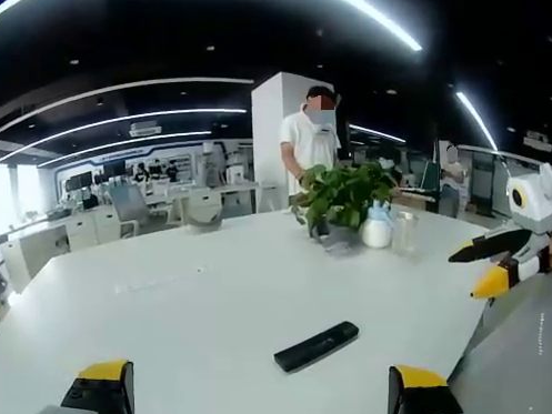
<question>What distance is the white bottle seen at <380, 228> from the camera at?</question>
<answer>roughly 28.3 in</answer>
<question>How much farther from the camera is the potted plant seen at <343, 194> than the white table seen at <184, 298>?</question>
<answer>roughly 11.2 in</answer>
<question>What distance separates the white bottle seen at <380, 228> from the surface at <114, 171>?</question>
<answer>roughly 209.2 in</answer>
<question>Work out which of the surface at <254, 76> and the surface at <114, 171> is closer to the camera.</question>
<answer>the surface at <254, 76></answer>
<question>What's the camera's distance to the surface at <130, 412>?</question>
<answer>roughly 2.1 in</answer>
